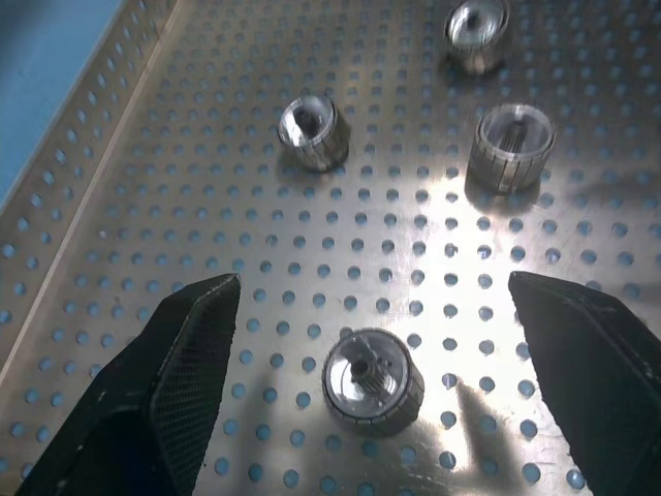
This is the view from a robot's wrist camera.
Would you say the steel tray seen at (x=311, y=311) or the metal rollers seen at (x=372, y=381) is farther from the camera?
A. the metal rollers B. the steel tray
B. the steel tray
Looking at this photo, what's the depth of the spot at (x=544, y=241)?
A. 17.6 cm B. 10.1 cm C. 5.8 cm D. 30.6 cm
A. 17.6 cm
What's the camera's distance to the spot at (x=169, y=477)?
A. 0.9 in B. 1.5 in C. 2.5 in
C. 2.5 in
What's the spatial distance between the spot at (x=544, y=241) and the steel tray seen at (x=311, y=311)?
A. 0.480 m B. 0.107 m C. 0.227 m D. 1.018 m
B. 0.107 m
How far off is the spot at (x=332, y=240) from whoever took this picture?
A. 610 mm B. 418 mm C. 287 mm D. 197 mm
D. 197 mm
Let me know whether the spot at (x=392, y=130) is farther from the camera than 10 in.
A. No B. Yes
A. No
